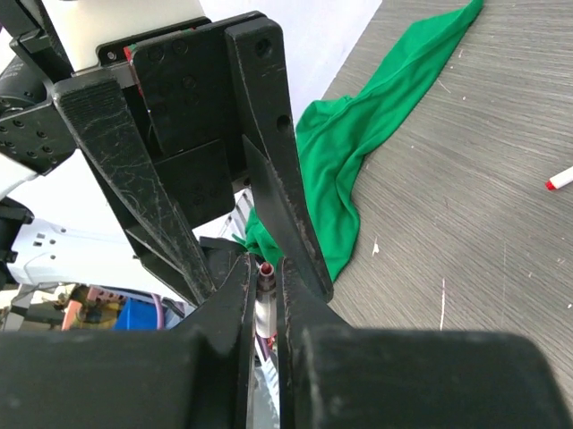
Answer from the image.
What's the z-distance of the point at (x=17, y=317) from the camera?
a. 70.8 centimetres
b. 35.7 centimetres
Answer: a.
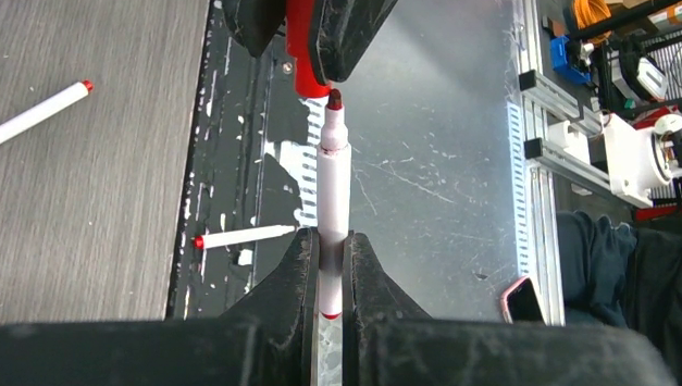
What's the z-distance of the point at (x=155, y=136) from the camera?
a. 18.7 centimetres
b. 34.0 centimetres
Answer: b.
